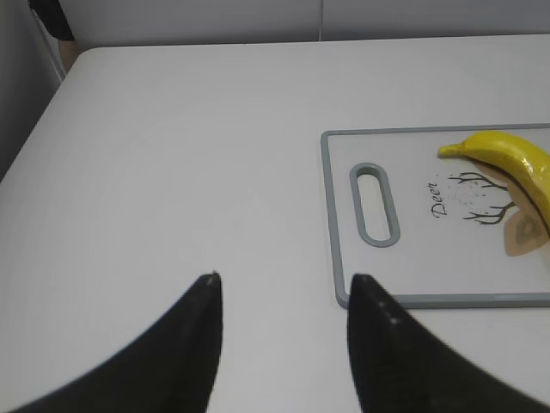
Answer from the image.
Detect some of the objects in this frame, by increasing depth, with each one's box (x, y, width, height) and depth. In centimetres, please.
- white cutting board: [323, 129, 227, 166], 39.7 cm
- yellow banana: [438, 131, 112, 97], 42.5 cm

